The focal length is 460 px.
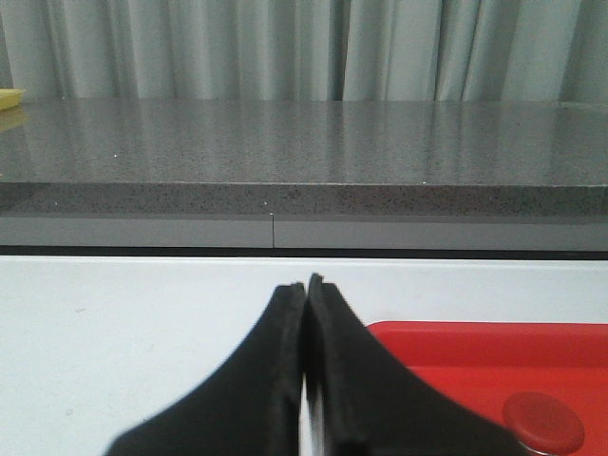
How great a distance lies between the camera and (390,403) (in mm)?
68

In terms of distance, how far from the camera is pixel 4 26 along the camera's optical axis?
3.557 ft

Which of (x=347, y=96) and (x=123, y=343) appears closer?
(x=123, y=343)

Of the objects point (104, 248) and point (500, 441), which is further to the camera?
point (104, 248)

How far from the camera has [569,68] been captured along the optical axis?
3.668 feet

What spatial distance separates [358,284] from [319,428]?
0.44 m

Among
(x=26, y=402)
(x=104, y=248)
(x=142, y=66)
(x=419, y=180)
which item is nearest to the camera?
(x=26, y=402)

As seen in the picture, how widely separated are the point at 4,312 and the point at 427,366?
1.341 feet

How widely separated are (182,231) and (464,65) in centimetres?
83.1

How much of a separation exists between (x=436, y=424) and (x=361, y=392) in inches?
0.47

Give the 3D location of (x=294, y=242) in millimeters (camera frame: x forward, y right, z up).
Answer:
(576, -13, -44)

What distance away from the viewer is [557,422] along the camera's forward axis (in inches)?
9.43

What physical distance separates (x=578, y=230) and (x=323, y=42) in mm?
726

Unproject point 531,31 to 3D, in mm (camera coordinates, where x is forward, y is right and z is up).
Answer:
(1100, 531, 410)

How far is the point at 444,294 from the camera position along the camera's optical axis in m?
0.50

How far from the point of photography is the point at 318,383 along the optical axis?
92mm

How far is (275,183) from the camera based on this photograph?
0.54 metres

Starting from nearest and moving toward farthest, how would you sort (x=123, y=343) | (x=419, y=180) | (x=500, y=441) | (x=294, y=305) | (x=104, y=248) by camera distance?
(x=500, y=441)
(x=294, y=305)
(x=123, y=343)
(x=419, y=180)
(x=104, y=248)

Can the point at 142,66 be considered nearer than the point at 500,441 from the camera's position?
No

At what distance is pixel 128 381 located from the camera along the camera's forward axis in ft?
1.24

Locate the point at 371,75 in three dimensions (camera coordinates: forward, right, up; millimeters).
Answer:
(1141, 164, 321)

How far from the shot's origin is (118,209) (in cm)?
55.6

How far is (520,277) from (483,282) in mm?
45
